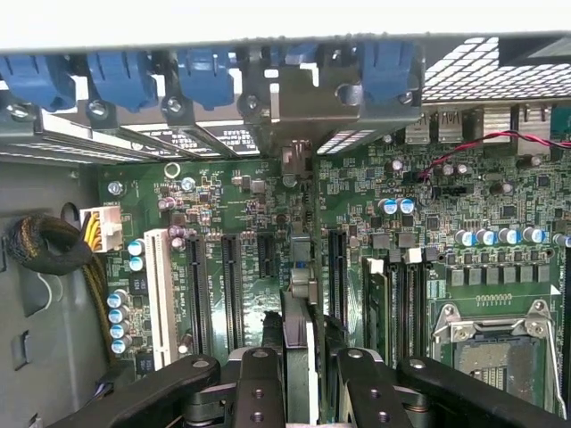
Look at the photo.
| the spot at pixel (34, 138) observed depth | 98 millimeters |
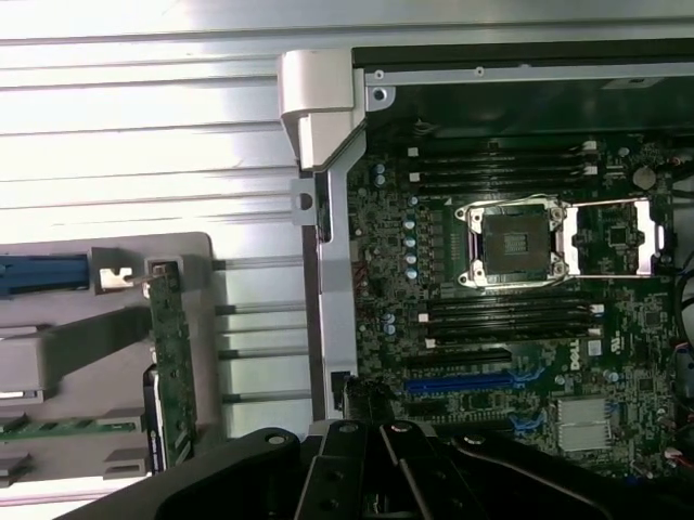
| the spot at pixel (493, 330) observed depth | 363 millimeters |
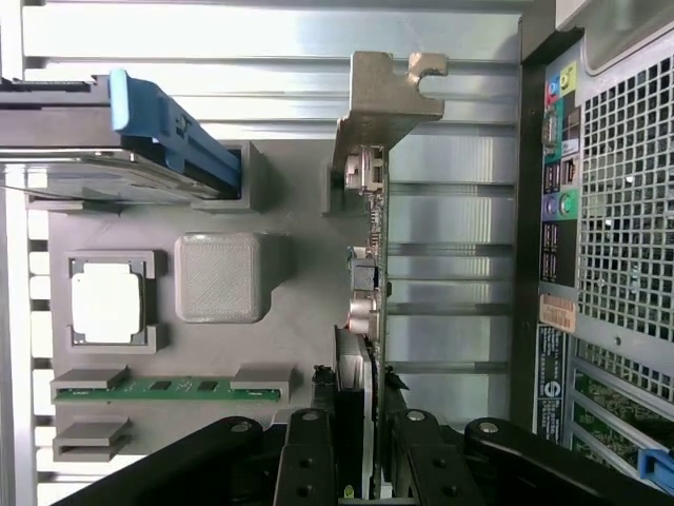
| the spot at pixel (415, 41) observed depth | 268 millimeters |
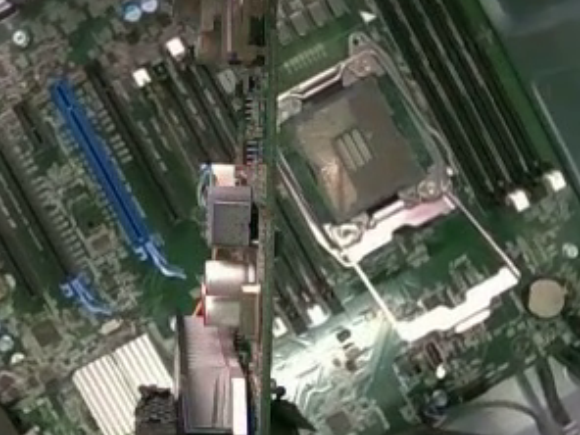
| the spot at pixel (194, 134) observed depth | 384 millimeters |
